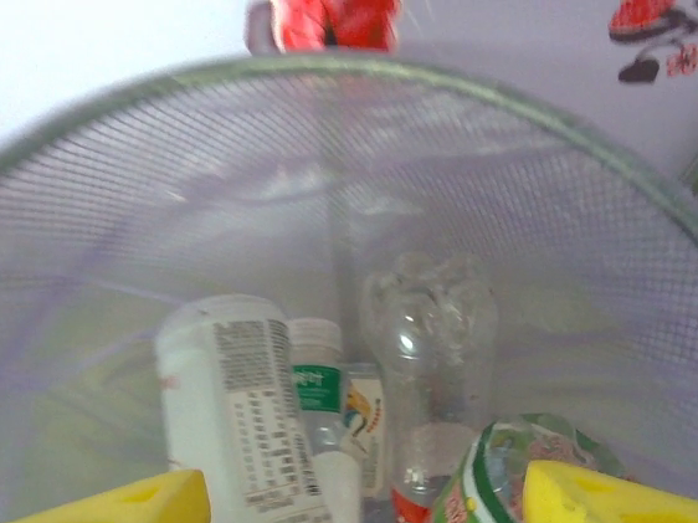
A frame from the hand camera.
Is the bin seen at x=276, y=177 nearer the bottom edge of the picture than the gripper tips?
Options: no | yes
no

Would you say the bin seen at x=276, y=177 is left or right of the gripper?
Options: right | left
left

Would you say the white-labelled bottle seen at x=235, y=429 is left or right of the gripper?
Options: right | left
left

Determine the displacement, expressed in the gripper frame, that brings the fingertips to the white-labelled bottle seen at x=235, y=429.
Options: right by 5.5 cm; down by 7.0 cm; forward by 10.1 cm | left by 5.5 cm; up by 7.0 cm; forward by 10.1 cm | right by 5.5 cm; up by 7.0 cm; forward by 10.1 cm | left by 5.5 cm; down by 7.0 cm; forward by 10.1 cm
left by 5.5 cm; down by 7.0 cm; forward by 10.1 cm

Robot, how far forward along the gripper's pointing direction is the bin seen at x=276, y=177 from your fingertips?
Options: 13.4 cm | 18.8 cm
13.4 cm

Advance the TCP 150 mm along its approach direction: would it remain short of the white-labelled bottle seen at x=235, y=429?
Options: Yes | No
No

